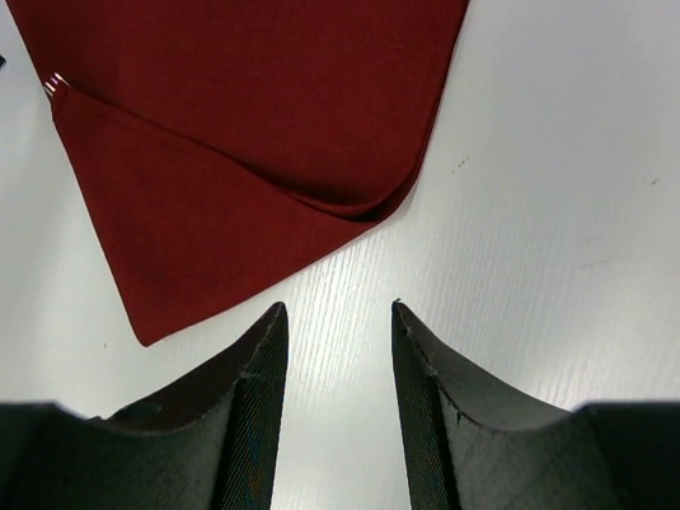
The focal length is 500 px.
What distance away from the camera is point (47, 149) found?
0.439m

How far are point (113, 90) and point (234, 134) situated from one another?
0.399ft

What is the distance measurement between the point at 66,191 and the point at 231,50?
20.5 cm

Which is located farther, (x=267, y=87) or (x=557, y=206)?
(x=267, y=87)

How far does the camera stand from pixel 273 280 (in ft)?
1.195

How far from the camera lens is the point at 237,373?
0.090 meters

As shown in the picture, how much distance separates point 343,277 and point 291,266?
4.0cm

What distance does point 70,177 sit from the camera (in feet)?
1.419

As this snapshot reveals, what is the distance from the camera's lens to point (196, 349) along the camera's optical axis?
0.402 metres

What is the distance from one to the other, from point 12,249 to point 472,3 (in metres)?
0.458

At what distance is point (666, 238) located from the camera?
0.870 ft

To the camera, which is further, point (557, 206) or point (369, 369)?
point (369, 369)

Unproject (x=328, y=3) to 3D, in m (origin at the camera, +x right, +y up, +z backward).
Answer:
(-0.007, 0.165, -0.319)

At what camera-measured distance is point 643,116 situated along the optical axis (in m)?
0.262

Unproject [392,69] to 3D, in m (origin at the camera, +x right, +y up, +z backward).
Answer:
(0.033, 0.117, -0.309)

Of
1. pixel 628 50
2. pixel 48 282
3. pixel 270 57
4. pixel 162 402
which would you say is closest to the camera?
pixel 162 402

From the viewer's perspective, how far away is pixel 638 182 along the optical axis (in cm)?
26.7

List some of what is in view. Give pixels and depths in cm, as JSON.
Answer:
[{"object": "fork", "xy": [55, 87], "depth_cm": 41.5}]
